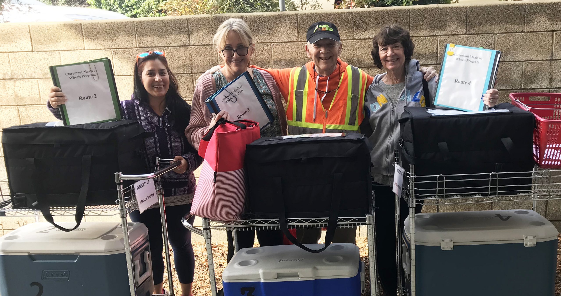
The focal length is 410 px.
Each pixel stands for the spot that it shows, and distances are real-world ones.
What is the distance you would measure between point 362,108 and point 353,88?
0.14 m

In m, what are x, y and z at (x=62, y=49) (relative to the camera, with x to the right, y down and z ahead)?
(-1.92, -0.86, 3.57)

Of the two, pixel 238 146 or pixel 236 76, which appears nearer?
pixel 238 146

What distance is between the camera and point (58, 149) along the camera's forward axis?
203 cm

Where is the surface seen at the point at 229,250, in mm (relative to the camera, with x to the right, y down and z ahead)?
(-338, 673, 2670)

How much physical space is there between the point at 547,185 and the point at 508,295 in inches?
25.4

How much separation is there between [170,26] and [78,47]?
0.86 meters

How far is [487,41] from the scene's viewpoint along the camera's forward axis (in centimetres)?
327

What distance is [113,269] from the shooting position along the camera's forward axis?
212cm

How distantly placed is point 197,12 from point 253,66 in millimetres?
1414

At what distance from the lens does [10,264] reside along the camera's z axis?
217 centimetres

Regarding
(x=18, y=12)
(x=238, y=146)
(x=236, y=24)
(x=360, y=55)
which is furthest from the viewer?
(x=18, y=12)

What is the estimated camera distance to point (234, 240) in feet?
8.16

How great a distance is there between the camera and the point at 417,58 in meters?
3.36

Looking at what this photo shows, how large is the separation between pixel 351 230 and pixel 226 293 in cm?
113

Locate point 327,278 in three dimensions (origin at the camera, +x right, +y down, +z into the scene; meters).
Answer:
(0.22, 0.62, 1.94)

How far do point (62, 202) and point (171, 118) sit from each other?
777 mm

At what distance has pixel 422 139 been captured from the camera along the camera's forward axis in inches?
73.5

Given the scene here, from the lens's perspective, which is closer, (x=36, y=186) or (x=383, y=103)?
(x=36, y=186)

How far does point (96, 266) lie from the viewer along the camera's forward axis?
2.11m

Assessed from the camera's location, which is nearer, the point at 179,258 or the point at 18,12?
the point at 179,258

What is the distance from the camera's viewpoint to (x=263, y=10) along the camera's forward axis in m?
3.92

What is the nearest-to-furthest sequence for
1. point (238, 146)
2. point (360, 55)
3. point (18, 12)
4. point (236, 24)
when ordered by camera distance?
point (238, 146), point (236, 24), point (360, 55), point (18, 12)
